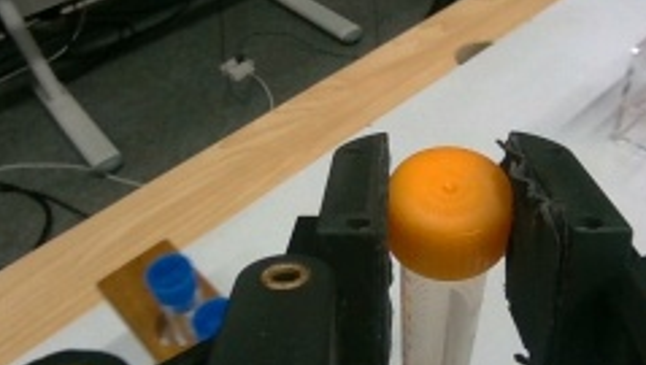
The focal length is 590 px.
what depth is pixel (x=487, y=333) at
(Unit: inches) About 12.2 in
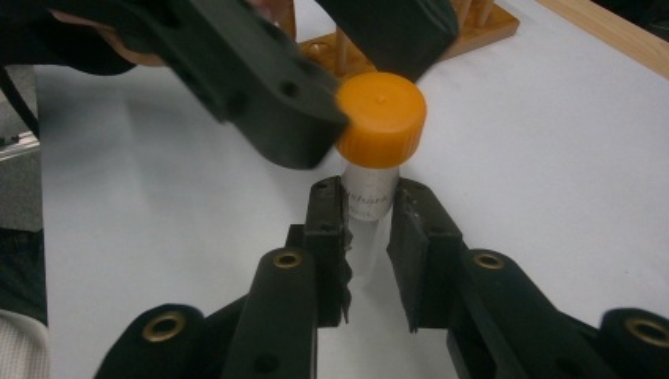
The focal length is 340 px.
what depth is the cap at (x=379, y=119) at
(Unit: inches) About 3.1 in
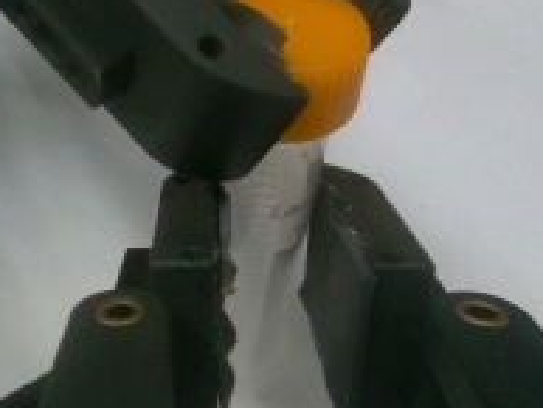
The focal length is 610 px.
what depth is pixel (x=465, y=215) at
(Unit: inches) About 9.8 in
